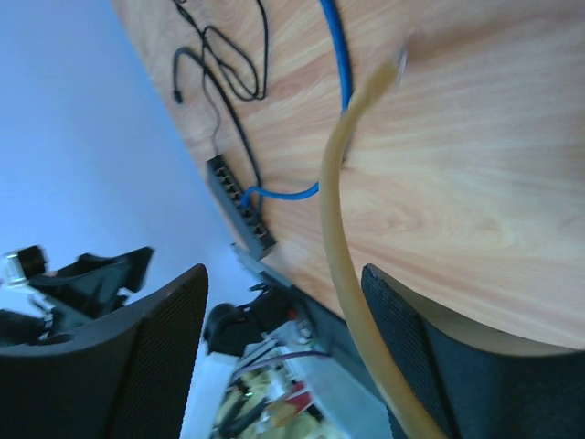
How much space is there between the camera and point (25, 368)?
0.043m

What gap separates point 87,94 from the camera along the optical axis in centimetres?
71.9

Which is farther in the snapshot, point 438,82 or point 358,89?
point 358,89

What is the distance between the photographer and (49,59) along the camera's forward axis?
0.686m

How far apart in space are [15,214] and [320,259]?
0.655m

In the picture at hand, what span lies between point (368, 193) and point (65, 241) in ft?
2.384

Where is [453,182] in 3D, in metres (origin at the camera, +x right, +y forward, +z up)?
(0.079, 0.168, 0.017)

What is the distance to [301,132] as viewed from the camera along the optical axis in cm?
27.6

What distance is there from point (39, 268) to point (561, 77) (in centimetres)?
57.7

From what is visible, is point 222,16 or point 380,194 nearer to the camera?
point 380,194

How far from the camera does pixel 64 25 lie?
68.9cm

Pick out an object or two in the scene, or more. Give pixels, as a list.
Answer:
- yellow cable (334, 210)

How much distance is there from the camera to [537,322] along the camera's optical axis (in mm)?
168

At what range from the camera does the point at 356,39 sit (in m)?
0.174

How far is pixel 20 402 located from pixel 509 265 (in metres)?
0.183

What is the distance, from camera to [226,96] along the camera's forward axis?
0.379 meters

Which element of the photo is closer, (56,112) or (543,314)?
(543,314)

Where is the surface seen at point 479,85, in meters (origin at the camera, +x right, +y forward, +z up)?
(0.072, 0.133, 0.050)
